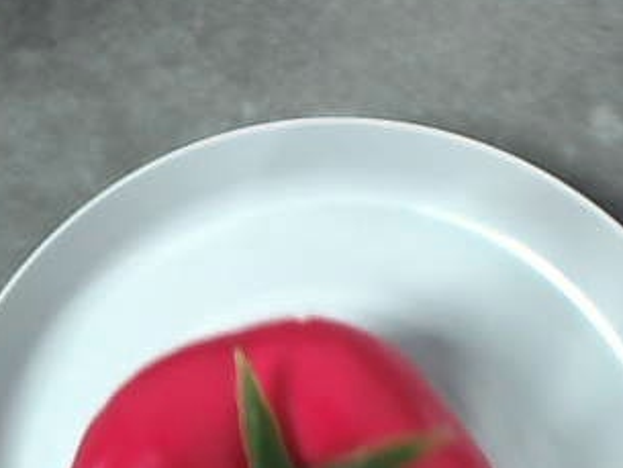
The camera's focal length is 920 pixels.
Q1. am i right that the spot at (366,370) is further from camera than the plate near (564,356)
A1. No.

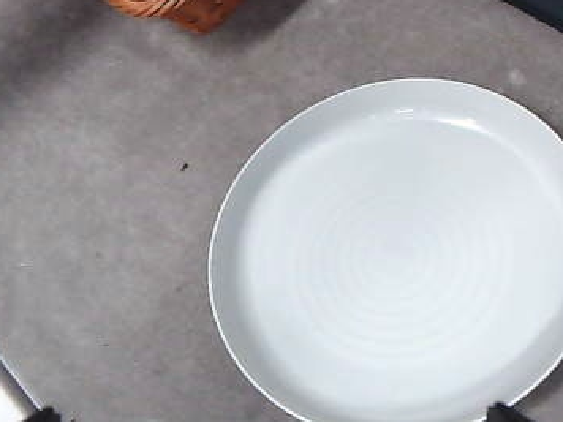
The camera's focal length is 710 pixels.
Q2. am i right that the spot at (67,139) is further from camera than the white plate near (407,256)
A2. Yes.

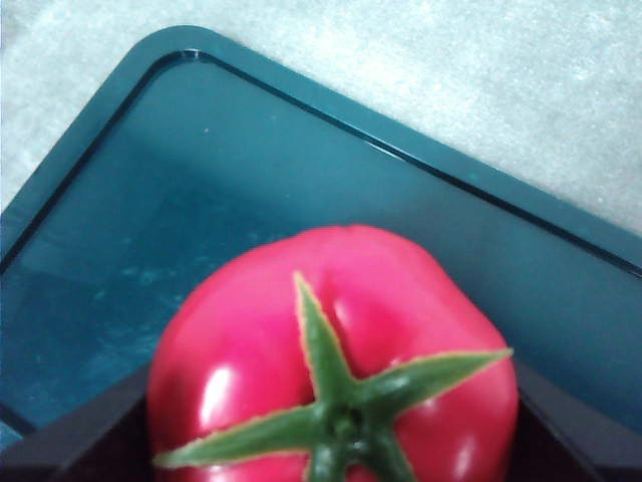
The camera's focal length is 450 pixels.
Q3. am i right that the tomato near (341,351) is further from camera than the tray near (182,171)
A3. No.

